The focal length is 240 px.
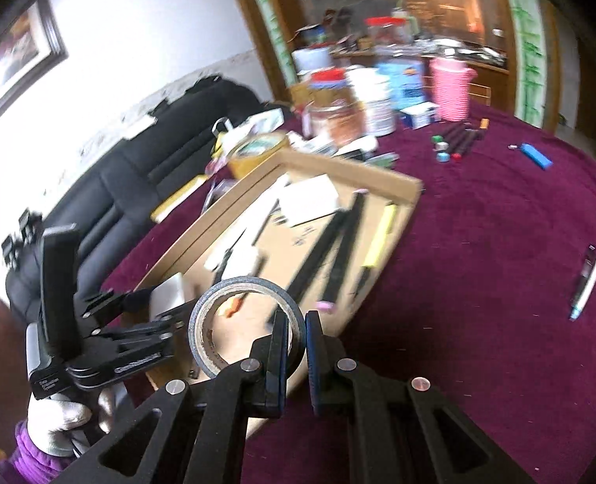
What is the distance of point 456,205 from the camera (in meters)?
0.243

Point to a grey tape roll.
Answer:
(218, 325)

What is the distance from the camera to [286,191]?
271mm

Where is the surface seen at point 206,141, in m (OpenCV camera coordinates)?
(-0.481, -0.542, 1.142)

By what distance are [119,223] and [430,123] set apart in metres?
1.192

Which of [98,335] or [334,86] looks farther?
[334,86]

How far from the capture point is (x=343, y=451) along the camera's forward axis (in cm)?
12.0

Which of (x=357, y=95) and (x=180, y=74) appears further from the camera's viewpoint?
(x=180, y=74)

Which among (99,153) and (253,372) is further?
(99,153)

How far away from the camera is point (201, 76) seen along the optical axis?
1.213 metres

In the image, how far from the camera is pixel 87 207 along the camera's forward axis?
76.4 centimetres

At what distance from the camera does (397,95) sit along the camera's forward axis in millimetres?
385

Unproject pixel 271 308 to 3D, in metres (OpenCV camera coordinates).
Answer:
(-0.024, 0.060, 0.211)

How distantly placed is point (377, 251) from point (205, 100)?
1.340m

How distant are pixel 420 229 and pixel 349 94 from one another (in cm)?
22.8

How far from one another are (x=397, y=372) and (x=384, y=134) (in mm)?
384

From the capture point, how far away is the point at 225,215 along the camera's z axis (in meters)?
0.298

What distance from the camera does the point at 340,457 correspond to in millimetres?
117
